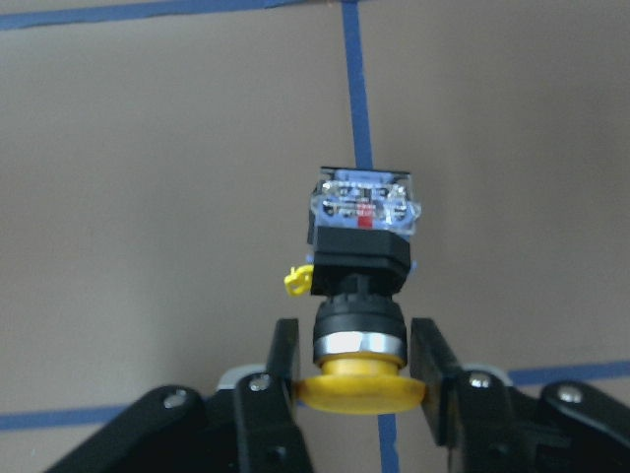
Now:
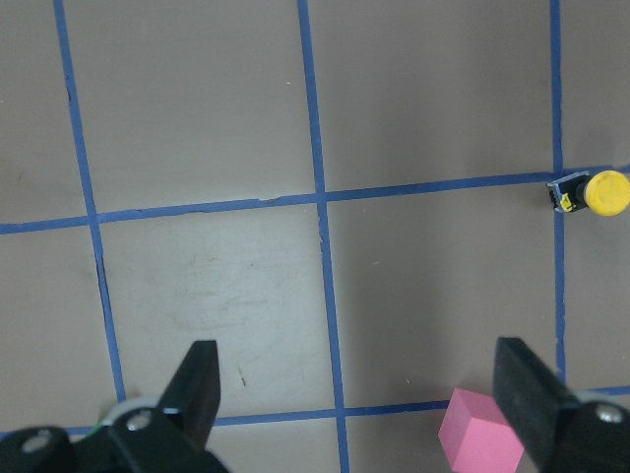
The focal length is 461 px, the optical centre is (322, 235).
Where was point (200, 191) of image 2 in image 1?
out of view
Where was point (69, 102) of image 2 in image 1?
out of view
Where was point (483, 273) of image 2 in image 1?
out of view
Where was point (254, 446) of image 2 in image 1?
out of view
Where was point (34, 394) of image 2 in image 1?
out of view
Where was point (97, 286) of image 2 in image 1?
out of view
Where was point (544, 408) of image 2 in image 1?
on the gripper
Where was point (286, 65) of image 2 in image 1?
out of view
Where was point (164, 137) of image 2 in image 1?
out of view
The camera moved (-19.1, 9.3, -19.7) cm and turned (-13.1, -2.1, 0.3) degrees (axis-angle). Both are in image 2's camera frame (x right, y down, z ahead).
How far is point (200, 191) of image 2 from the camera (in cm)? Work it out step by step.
Same point in image 1: out of view, so can't triangulate
Estimated depth ≈ 46.7 cm
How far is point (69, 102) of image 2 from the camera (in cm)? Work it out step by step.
Same point in image 1: out of view, so can't triangulate
Estimated depth ≈ 45.6 cm
